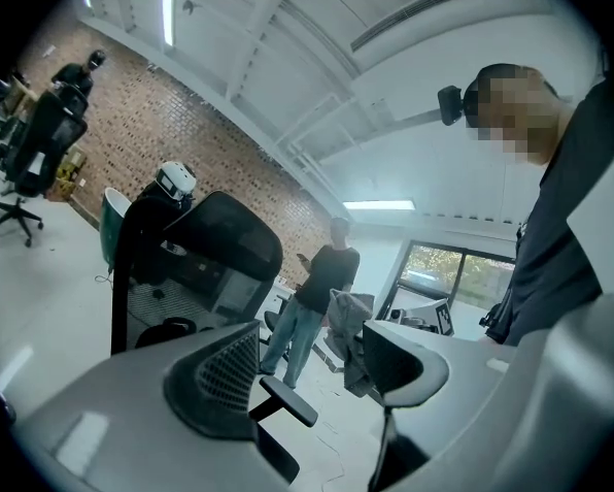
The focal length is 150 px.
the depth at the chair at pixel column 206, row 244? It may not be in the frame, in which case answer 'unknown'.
0.37 meters
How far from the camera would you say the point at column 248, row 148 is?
2.22 meters
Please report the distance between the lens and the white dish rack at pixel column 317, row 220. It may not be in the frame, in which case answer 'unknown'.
unknown
